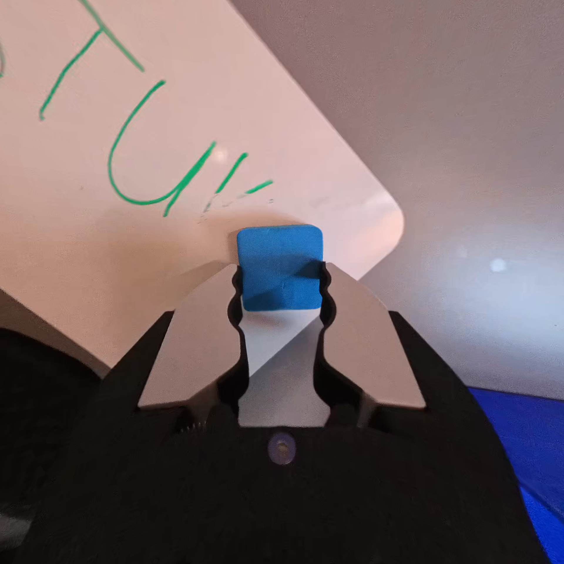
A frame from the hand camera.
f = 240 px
**Question:** Tell me the distance from the viewpoint to the point at (52, 58).
**Answer:** 130 mm

**Question:** Tell me the distance between the camera and the point at (155, 102).
**Answer:** 134 mm

**Question:** If you stretched a string from the point at (155, 102) straight to the point at (110, 150), how long would it be?
**Answer:** 40 mm

**Question:** Is the point at (220, 294) more remote from the camera than the point at (110, 150)?
**Answer:** no

**Question:** Determine whether the point at (37, 379) is positioned farther from the camera than the point at (76, 149).
**Answer:** yes

**Question:** Measure the straight-line distance from the point at (37, 379) to the point at (52, 58).
**Answer:** 206 mm

**Question:** Less than 300 mm between the lens and the point at (488, 265)?
**Answer:** yes

